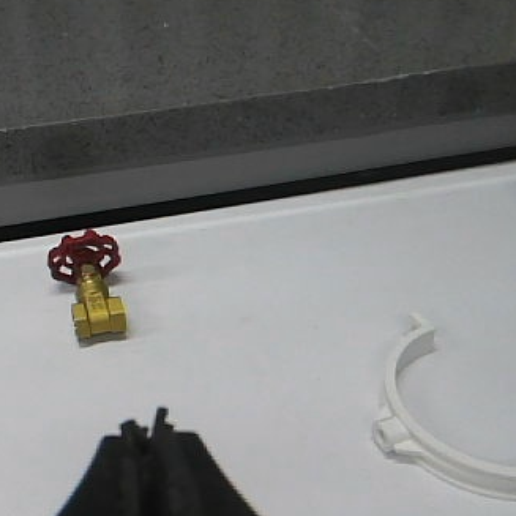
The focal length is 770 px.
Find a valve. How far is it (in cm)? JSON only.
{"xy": [82, 262], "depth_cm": 54.5}
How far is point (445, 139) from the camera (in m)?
0.64
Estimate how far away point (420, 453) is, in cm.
42.5
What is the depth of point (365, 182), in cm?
65.6
